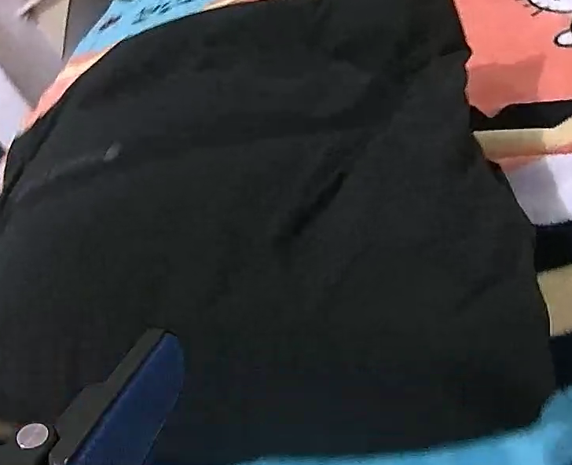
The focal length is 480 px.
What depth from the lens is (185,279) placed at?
237 mm

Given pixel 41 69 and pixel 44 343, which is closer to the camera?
pixel 44 343

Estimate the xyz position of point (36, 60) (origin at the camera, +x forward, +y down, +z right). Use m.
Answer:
(1.325, -0.507, -0.818)

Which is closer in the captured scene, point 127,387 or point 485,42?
point 127,387

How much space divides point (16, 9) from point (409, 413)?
1.582 meters

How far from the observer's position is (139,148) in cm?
27.4

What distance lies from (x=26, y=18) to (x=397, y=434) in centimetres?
158.9

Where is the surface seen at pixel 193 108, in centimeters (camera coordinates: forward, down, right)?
(28.0, -7.2, -5.7)

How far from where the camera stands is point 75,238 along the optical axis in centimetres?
26.5

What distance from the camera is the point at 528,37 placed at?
16.02 inches

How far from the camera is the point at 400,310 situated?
8.09 inches

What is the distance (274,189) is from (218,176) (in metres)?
0.032

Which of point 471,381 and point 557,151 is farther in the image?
point 557,151

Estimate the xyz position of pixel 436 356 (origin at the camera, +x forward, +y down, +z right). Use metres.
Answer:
(0.191, 0.053, 0.061)

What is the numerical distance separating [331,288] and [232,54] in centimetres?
17.7

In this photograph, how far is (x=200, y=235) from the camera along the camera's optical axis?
0.788ft

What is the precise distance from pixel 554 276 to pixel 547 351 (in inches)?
3.29

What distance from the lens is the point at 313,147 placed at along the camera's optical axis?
0.251 m

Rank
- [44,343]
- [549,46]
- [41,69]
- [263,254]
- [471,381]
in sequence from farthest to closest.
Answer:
1. [41,69]
2. [549,46]
3. [44,343]
4. [263,254]
5. [471,381]

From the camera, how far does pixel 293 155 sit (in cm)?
25.0

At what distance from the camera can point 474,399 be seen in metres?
0.184

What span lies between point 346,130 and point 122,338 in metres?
0.164

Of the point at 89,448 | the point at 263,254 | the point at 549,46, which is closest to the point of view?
the point at 89,448
